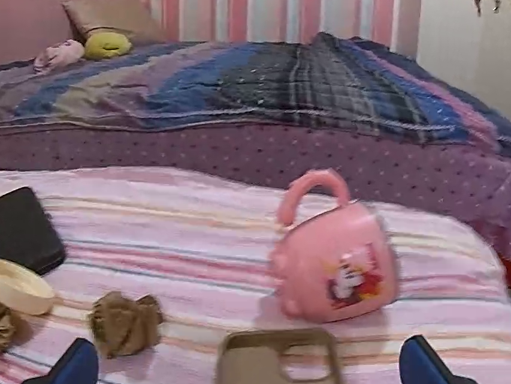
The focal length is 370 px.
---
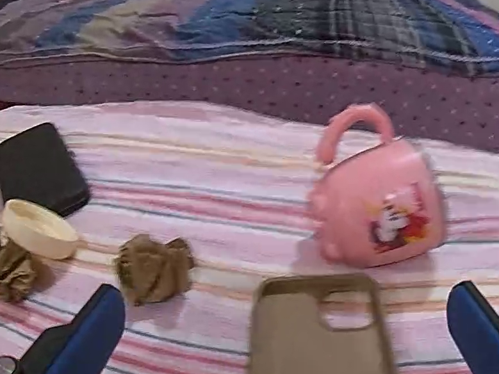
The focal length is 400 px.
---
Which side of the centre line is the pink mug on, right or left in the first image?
right
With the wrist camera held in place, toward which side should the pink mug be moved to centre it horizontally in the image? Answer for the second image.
left
